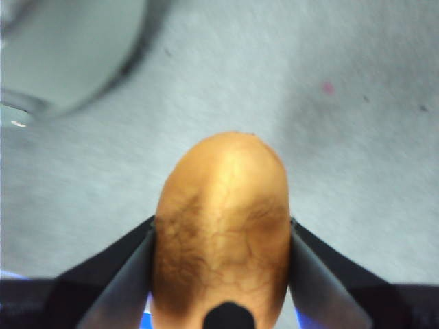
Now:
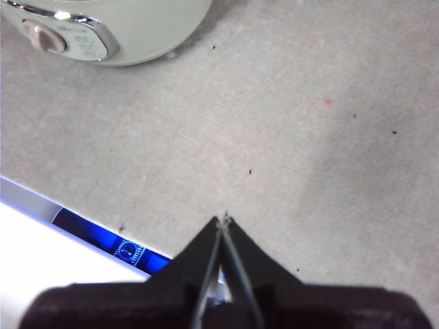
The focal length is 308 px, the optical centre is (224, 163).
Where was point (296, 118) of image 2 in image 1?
[290, 121]
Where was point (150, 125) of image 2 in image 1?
[116, 171]
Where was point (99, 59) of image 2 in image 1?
[24, 121]
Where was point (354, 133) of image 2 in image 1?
[369, 122]
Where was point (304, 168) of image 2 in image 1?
[313, 181]
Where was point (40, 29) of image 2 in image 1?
out of view
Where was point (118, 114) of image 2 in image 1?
[76, 168]
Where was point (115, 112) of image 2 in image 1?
[73, 166]
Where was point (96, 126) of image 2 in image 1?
[56, 188]
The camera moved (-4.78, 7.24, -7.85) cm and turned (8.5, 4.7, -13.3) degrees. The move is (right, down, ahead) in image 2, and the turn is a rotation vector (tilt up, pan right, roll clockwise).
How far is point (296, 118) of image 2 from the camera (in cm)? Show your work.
Match in image 1: (290, 121)
Lens distortion: small
Corrected for the turn = (290, 121) rotated by (-8.5, -4.7, 13.3) degrees = (266, 180)
Shift in y = 180 - 118 = 62 px
Pixels from centre = 180 - 163 = 17 px
Depth = (focal length * move down - pixels from centre * move ahead) / shift = (308 * 7.24 - 17 * (-7.85)) / 62 = (2229.92 - (-133.45)) / 62 = 2363.37 / 62 = 38.1 cm
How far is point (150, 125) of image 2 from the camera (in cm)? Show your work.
Match in image 1: (116, 171)
Lens distortion: small
Corrected for the turn = (116, 171) rotated by (-8.5, -4.7, 13.3) degrees = (81, 189)
Shift in x = 81 - 150 = -69 px
Pixels from centre = 81 - 224 = -143 px
Depth = (focal length * move right - pixels from centre * move ahead) / shift = (308 * (-4.78) - (-143) * (-7.85)) / (-69) = (-1472.24 - 1122.55) / (-69) = -2594.79 / (-69) = 37.6 cm
